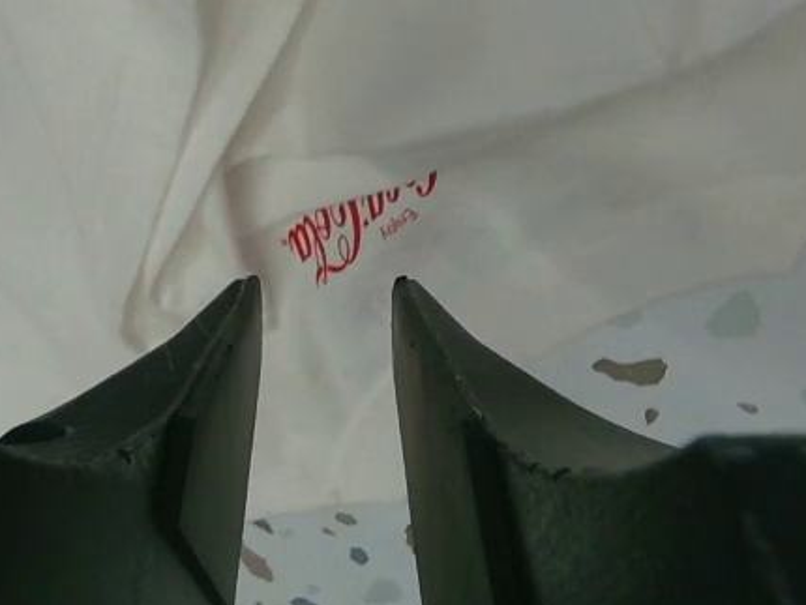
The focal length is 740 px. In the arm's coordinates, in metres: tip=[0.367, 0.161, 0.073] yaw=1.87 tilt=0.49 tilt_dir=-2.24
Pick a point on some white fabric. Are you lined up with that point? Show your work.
White fabric: at (77, 15)
Spot straight below the gripper: (391, 174)
Error right in the picture ≈ -0.091 m
Error up in the picture ≈ 0.037 m
Picture right, in the arm's axes = (cos(yaw), sin(yaw)) = (cos(1.87), sin(1.87)) = (-0.295, 0.956)
Picture up, in the arm's axes = (-sin(yaw), cos(yaw)) = (-0.956, -0.295)
Move = error right · picture right + error up · picture up = -0.091 · (-0.295, 0.956) + 0.037 · (-0.956, -0.295) = (-0.009, -0.098) m
New position = tip + move = (0.367, 0.161) + (-0.009, -0.098) = (0.358, 0.063) m
Distance to move = √((-0.009)² + (-0.098)²) = 0.098 m
Lined up (within 0.02 m)? 0.098 ≥ 0.02, so no
